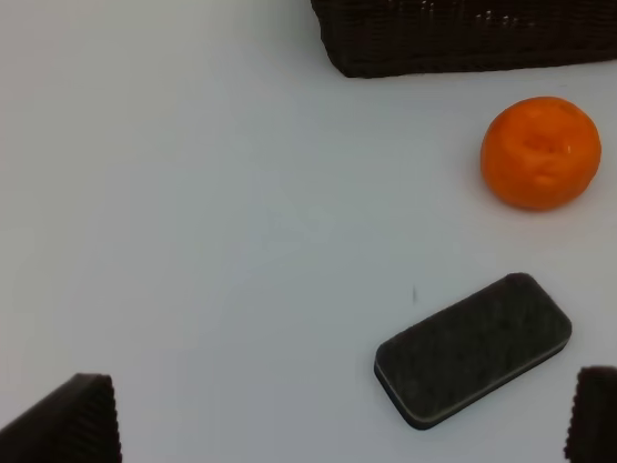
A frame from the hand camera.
Which is further into the scene, point (150, 26) or the eraser at (474, 349)?

Point (150, 26).

What's farther from the viewpoint: point (616, 40) or point (236, 297)?

Point (616, 40).

If you measured from the camera, would point (468, 223) or point (180, 81) be closer?

Point (468, 223).

Looking at this photo, what's the depth of point (72, 175)?

About 47.2 cm.

Could you estimate how far point (341, 79) is from the camera?

About 52.3 cm.

